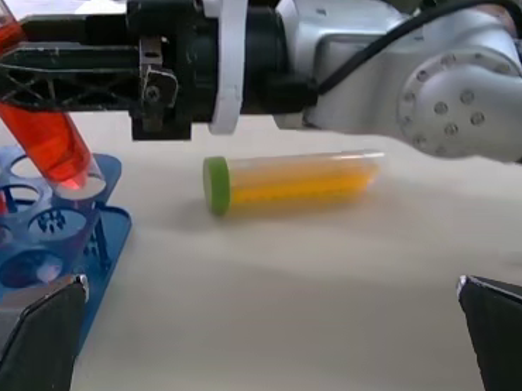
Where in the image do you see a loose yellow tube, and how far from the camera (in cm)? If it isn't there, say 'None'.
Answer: (294, 181), 36 centimeters
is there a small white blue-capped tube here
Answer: no
